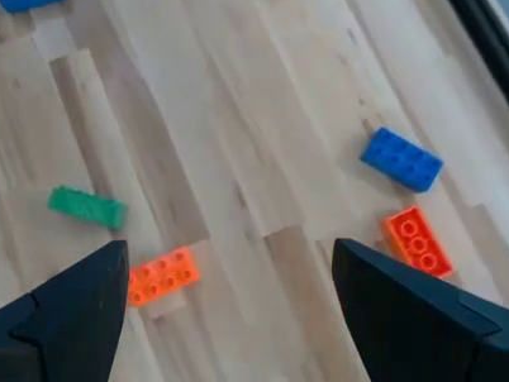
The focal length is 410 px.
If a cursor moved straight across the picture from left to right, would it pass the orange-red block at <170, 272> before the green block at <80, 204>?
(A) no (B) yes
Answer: A
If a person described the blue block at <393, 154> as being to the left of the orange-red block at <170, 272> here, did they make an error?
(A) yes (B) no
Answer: A
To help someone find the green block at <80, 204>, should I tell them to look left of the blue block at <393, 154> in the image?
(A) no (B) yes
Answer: B
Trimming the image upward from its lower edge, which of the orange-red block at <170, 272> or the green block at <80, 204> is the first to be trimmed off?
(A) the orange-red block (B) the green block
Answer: A
